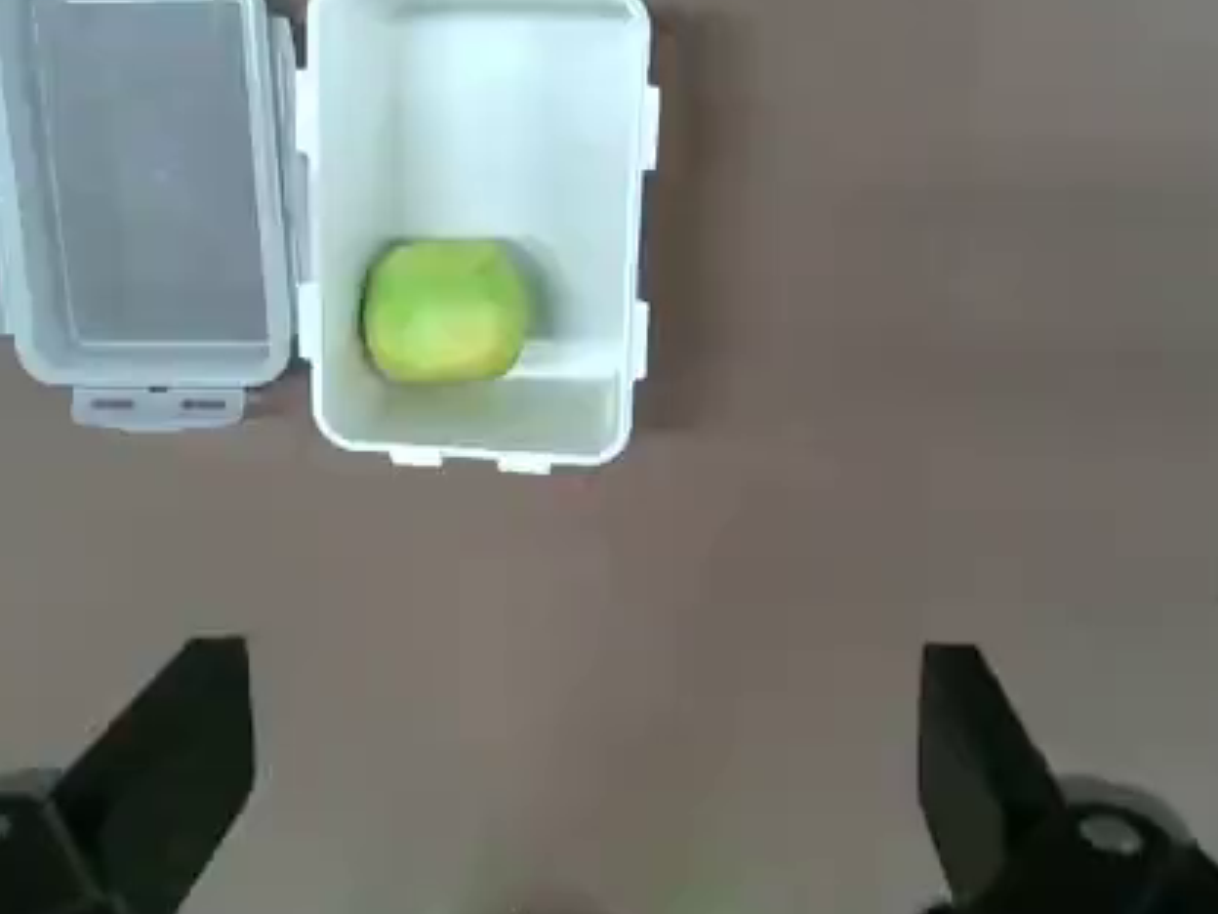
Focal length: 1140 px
The breadth of the apple at pixel 443,309 is about 3.1 inches.
In camera coordinates, the box at pixel 481,68 has a depth of 23.3 inches.
